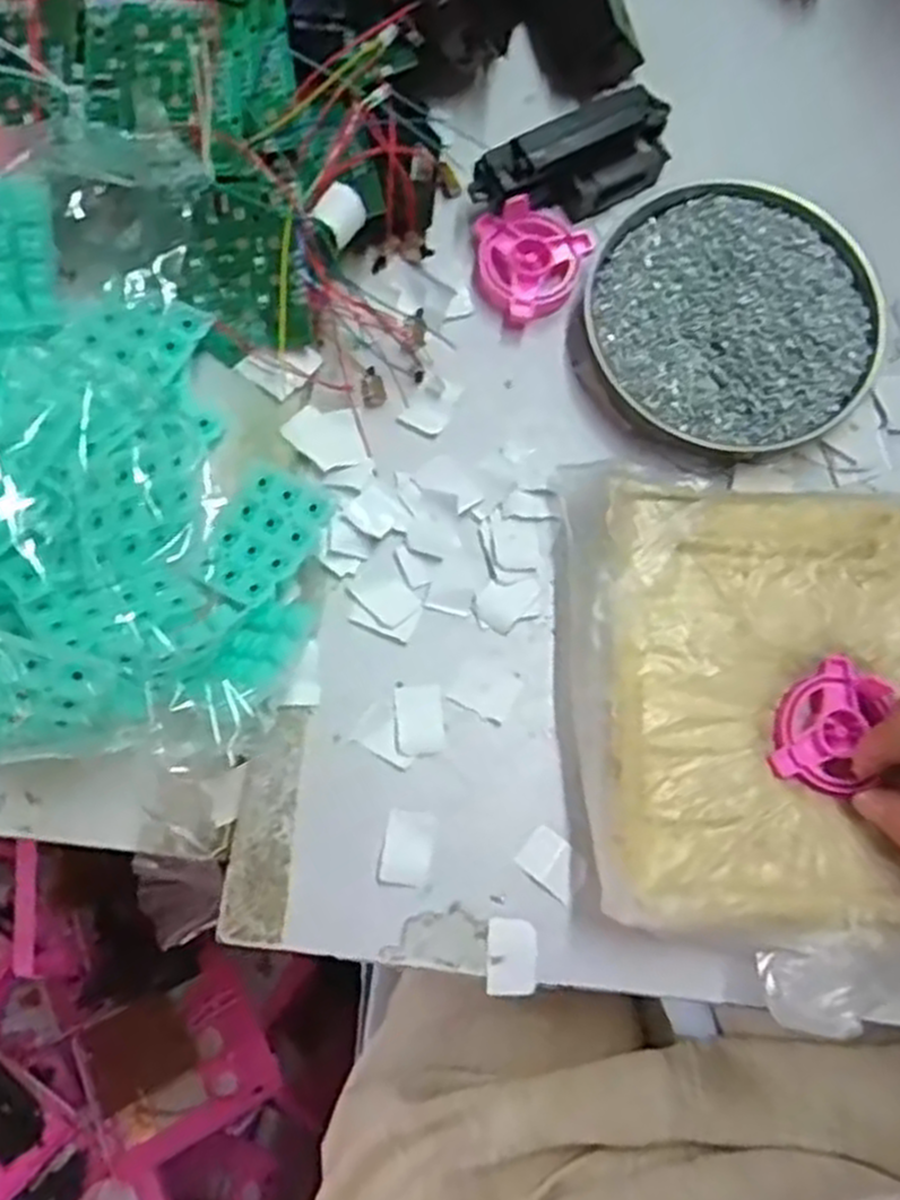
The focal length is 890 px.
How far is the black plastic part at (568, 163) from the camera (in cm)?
42.9
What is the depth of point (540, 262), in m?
0.414
